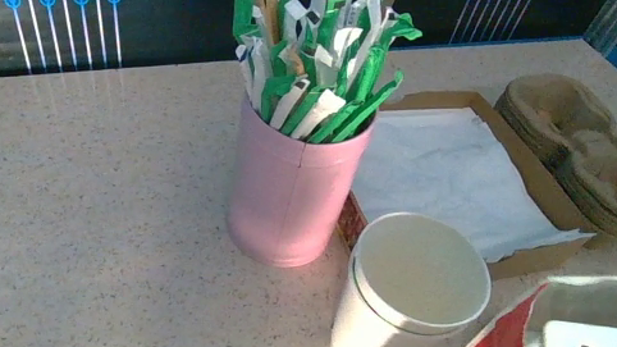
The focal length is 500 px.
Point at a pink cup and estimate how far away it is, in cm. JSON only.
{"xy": [295, 192], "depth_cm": 38.2}
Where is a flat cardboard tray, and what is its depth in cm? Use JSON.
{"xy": [433, 97], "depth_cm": 57.1}
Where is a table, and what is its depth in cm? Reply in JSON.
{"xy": [24, 192], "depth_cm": 48.6}
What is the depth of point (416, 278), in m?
0.38
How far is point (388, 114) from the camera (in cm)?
56.8
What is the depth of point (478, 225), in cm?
48.0
